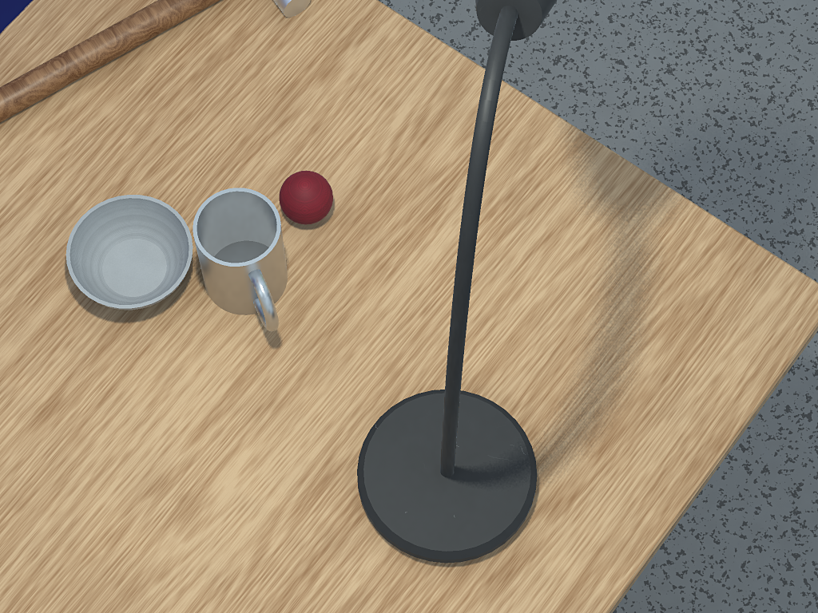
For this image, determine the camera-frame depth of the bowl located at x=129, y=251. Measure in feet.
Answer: approx. 5.0 feet
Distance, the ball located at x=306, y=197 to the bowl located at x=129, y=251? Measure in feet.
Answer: approx. 0.5 feet
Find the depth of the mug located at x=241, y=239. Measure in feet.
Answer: approx. 5.1 feet
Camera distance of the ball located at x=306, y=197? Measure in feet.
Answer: approx. 5.0 feet
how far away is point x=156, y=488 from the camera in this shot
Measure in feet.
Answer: approx. 4.8 feet
